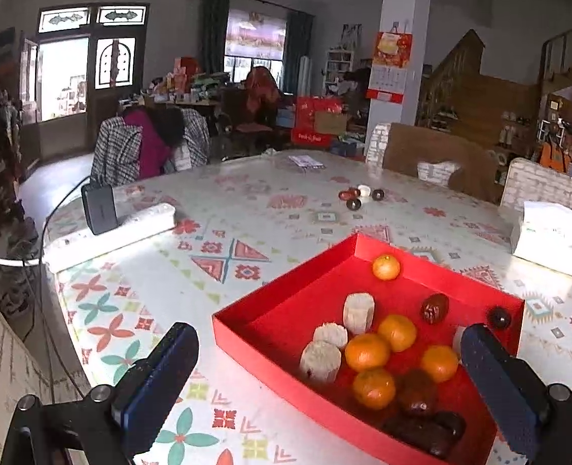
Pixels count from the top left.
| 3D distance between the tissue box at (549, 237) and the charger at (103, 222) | 691 mm |
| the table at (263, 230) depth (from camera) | 480 mm |
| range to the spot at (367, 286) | 354 mm |
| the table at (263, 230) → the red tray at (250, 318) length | 207 mm |
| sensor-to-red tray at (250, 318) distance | 291 mm |
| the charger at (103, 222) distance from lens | 382 mm |
